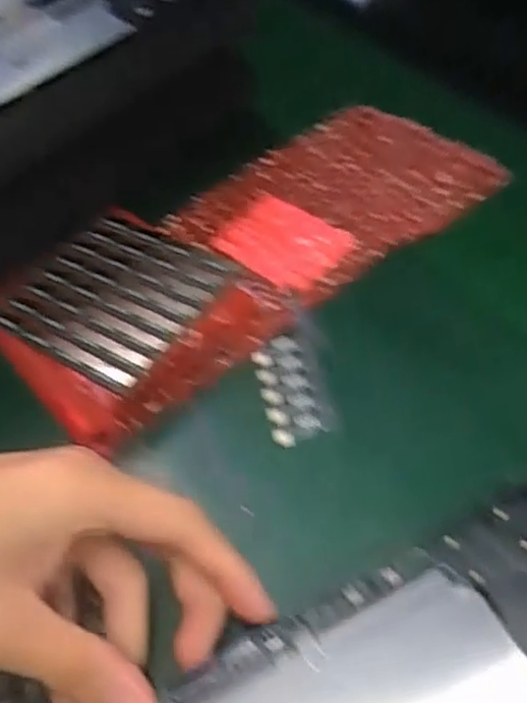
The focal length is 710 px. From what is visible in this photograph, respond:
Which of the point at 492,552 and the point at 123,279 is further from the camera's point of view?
the point at 123,279

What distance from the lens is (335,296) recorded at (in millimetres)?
381

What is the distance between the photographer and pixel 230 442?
0.336 m

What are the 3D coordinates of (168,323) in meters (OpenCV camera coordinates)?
(-0.049, -0.015, 0.363)

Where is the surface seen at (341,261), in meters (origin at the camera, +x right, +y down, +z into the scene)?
(0.043, -0.050, 0.394)

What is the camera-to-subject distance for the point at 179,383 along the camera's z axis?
353mm

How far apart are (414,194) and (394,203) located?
13mm

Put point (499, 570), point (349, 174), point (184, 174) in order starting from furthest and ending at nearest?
1. point (184, 174)
2. point (349, 174)
3. point (499, 570)

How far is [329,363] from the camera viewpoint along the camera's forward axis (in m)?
0.355

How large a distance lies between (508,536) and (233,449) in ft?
0.423

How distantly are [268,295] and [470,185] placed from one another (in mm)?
146

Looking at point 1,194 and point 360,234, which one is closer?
point 1,194

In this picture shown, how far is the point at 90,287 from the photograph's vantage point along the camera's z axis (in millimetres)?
386

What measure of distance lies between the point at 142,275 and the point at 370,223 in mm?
136

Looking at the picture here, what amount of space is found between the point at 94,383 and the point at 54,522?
0.116 meters

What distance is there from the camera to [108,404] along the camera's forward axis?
346 millimetres

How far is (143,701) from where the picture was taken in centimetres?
23.3

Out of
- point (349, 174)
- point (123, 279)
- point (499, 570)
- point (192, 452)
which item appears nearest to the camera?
point (499, 570)

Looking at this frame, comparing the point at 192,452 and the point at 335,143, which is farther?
the point at 335,143

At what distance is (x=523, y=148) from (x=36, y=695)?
0.981 metres

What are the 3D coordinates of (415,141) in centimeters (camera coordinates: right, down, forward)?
(9.8, -13.5, 45.9)

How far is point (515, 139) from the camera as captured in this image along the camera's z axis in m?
1.030

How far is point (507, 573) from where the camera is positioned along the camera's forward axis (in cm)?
25.1
